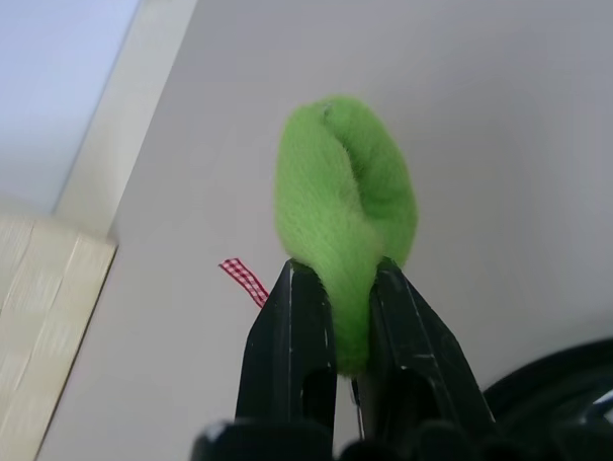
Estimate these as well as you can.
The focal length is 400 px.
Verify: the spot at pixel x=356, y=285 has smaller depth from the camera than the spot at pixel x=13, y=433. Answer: Yep
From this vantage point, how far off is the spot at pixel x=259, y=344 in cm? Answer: 7 cm
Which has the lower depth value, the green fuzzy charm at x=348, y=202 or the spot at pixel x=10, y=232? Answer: The green fuzzy charm at x=348, y=202
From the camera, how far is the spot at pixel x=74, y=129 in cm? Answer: 52 cm
